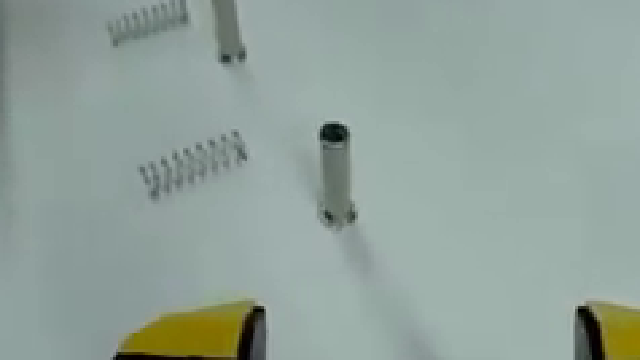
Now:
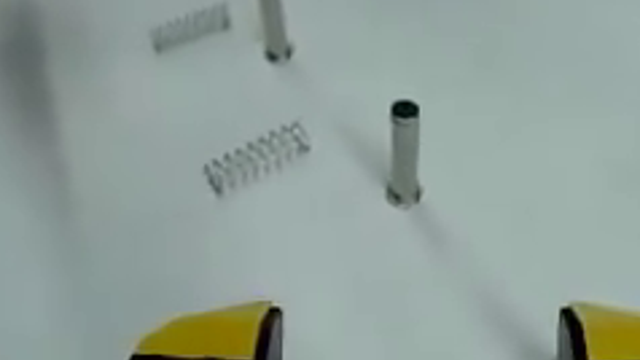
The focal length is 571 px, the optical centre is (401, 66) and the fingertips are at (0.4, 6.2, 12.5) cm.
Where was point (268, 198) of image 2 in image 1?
[202, 206]
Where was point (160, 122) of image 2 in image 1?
[107, 118]
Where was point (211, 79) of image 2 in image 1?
[161, 77]
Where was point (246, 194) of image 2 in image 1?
[180, 201]
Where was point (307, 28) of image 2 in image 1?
[263, 30]
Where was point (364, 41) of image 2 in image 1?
[319, 46]
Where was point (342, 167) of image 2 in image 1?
[279, 182]
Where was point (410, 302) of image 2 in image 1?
[332, 327]
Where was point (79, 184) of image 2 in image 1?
[22, 178]
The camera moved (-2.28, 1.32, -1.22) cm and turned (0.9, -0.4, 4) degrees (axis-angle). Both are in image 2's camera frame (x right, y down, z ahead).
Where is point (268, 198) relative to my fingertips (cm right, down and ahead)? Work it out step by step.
In image 1: (202, 206)
Lens distortion: too large to triangulate
Estimated depth ≈ 25.6 cm
Right of the camera ≈ -6.2 cm
Down from the camera ≈ 6.2 cm
Offset = (right, down, depth) - fingertips = (-6.2, 6.2, 25.6) - (0.4, 6.2, 12.5) = (-6.6, 0.0, 13.1) cm
Is that point where the fingertips would close? no
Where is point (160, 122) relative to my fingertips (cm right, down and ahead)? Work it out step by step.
In image 1: (107, 118)
Lens distortion: too large to triangulate
Estimated depth ≈ 29.0 cm
Right of the camera ≈ -13.1 cm
Down from the camera ≈ 3.1 cm
Offset = (right, down, depth) - fingertips = (-13.1, 3.1, 29.0) - (0.4, 6.2, 12.5) = (-13.5, -3.1, 16.5) cm
Is that point where the fingertips would close? no
